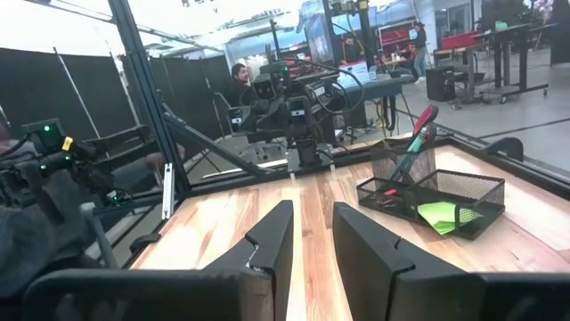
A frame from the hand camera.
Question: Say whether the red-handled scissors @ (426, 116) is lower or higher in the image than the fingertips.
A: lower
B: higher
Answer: B

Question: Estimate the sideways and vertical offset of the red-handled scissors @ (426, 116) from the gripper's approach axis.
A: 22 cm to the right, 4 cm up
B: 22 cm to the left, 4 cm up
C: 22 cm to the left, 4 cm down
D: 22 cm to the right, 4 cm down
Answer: D

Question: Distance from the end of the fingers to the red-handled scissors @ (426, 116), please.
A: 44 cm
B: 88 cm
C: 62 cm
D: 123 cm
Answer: A

